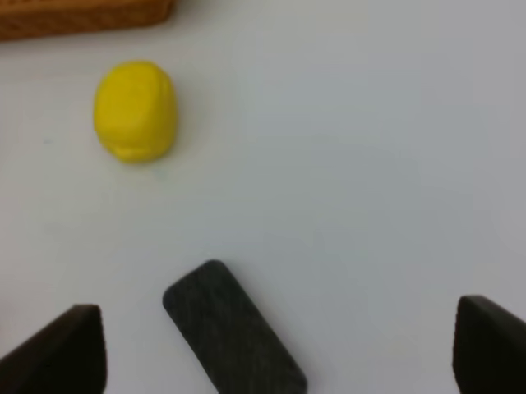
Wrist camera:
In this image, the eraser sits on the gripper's left.
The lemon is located 26.5 cm from the end effector's fingertips.
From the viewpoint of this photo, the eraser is 32.0 cm away.
